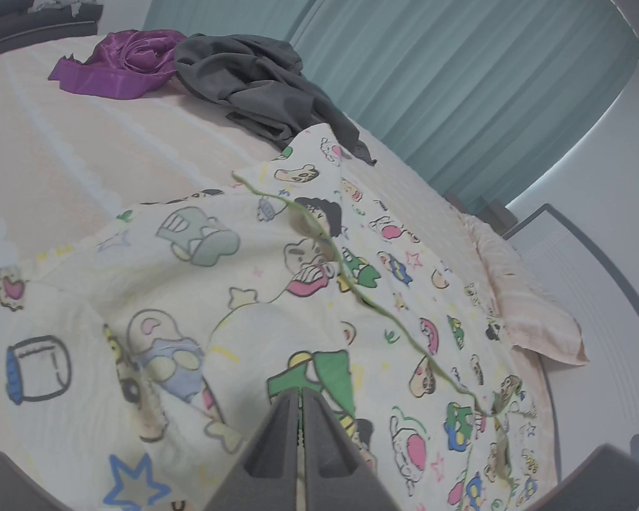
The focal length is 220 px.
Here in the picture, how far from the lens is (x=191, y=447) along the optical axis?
0.054 meters

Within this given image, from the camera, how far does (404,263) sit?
280 mm

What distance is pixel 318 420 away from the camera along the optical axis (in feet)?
0.213

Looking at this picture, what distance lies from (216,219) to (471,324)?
0.355m

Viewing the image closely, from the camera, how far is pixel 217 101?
22.1 cm

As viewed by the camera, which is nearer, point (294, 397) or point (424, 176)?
point (294, 397)

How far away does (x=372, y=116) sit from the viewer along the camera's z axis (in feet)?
4.106

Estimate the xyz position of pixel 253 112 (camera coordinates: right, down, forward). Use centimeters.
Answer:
(-8.0, -18.5, 24.8)

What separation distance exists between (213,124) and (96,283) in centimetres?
25.2

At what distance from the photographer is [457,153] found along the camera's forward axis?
1226mm

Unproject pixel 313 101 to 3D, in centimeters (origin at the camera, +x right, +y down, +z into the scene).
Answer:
(-0.5, -25.7, 32.9)

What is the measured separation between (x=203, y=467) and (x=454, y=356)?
25.4cm

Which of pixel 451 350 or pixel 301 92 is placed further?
pixel 301 92

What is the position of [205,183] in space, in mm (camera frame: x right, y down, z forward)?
(-95, -63, 168)

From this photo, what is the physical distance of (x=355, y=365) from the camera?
5.40 inches

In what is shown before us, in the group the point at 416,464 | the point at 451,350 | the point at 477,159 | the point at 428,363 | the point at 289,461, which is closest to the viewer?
the point at 289,461

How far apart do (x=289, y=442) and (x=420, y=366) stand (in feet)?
0.509

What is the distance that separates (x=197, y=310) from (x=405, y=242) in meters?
0.271

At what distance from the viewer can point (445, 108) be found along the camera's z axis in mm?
1096

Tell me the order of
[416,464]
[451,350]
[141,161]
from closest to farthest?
1. [416,464]
2. [141,161]
3. [451,350]

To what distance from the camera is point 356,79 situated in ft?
3.777

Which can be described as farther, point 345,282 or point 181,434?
point 345,282

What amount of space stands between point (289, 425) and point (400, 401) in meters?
0.115
